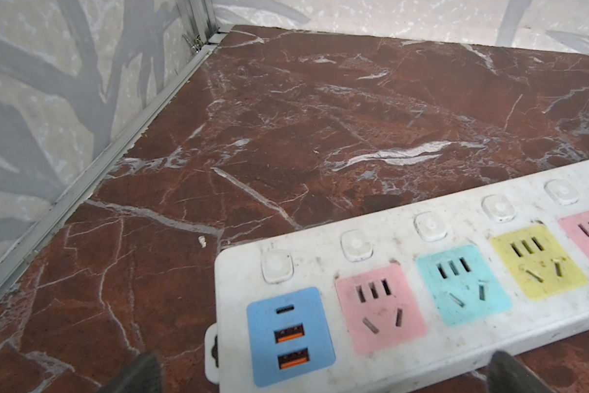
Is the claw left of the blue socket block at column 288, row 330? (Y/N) N.
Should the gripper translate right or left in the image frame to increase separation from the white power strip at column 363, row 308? left
